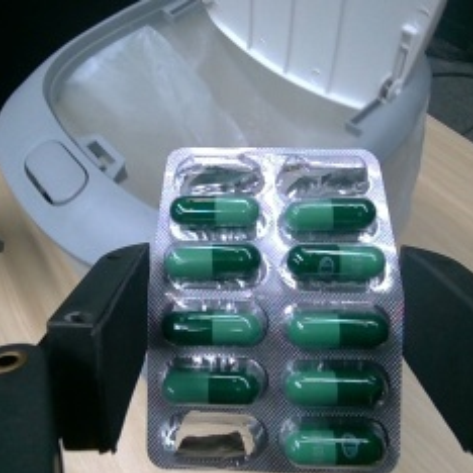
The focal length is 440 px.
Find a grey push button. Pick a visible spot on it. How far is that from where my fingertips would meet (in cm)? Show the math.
Where the fingertips would meet: pixel (264, 276), depth ≈ 11.2 cm
Grey push button: pixel (55, 172), depth ≈ 19.6 cm
Forward = object depth - fingertip depth = 19.6 - 11.2 = 8.4 cm
Right of the fingertips ≈ -8.6 cm
Down from the fingertips ≈ -4.0 cm
Total distance = √(forward² + right² + down²) = √(8.4² + (-8.6)² + (-4.0)²) = 12.7 cm
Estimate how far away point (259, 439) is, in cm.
8.7
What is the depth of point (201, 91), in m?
0.30
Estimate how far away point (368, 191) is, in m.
0.10
